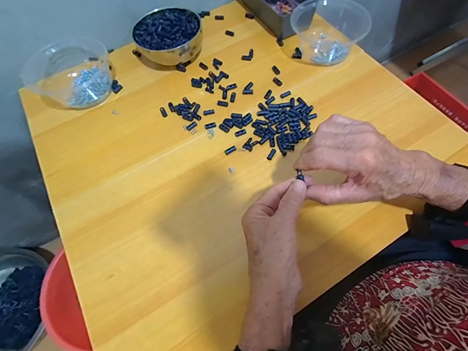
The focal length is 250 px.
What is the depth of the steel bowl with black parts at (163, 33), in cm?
48.8
